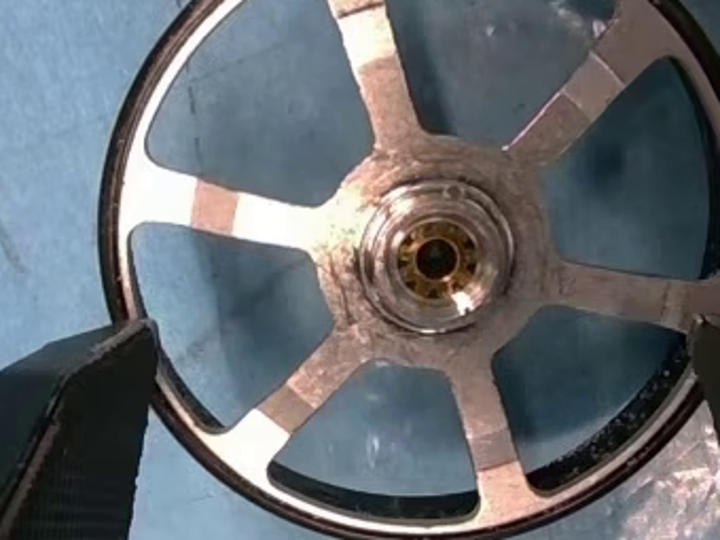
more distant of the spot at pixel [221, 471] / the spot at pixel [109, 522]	the spot at pixel [221, 471]
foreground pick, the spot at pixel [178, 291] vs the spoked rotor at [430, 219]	the spoked rotor at [430, 219]
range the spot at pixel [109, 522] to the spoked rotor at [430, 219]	2.0in
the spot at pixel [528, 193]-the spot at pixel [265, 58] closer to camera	the spot at pixel [528, 193]
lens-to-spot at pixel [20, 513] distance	2.5in
